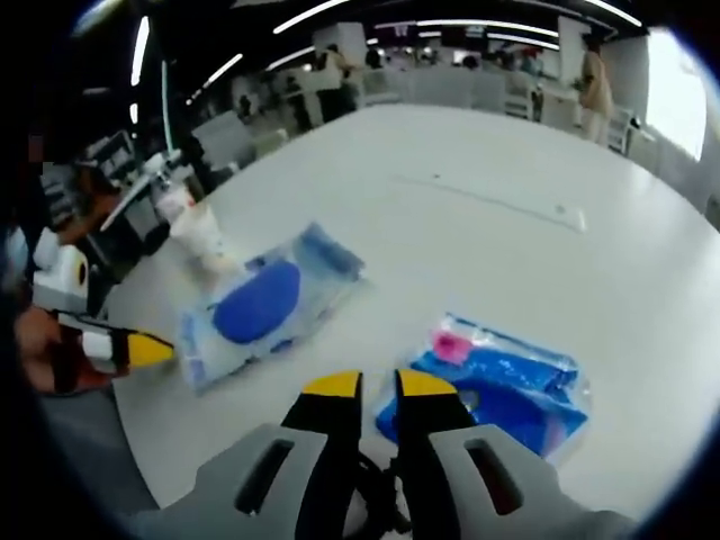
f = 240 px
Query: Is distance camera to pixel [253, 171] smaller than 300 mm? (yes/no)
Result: No.
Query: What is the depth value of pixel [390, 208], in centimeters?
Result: 30.0 cm.
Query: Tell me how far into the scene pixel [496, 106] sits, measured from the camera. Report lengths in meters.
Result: 0.665 m.
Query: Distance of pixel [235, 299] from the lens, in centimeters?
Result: 22.2 cm.
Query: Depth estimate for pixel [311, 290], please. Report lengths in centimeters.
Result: 21.6 cm.
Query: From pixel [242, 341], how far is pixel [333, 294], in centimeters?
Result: 9.8 cm.
